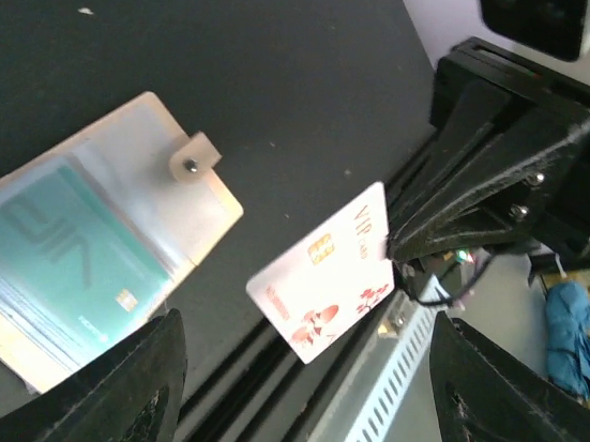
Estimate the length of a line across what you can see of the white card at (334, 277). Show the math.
Physical size ≈ 5.1 cm
Endpoints: (273, 325), (386, 238)
Size in the image = √((386 − 273)² + (325 − 238)²) = 143 px
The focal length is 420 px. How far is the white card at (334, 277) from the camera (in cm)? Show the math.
Distance = focal length × physical size ÷ size in the image = 420 × 5.1 ÷ 143 = 15.0 cm
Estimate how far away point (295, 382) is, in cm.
30.5
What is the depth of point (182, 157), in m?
0.262
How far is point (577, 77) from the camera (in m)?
0.180
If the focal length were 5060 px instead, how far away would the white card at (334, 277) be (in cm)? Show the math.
Distance = focal length × physical size ÷ size in the image = 5060 × 5.1 ÷ 143 = 180.5 cm
